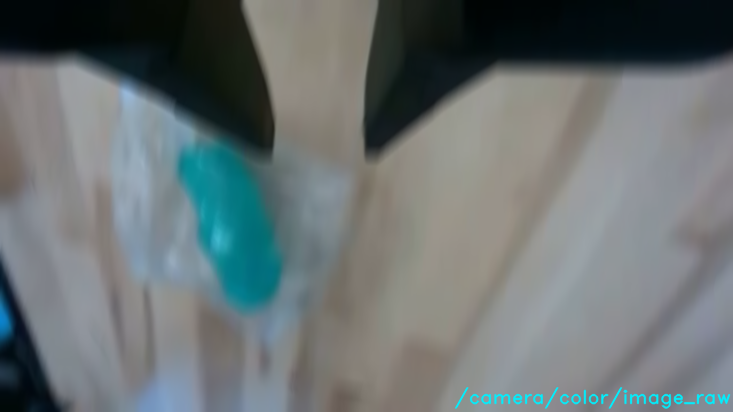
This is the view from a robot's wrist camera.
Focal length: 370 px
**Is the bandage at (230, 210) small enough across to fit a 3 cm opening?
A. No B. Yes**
A. No

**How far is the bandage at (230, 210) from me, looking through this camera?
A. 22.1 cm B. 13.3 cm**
A. 22.1 cm

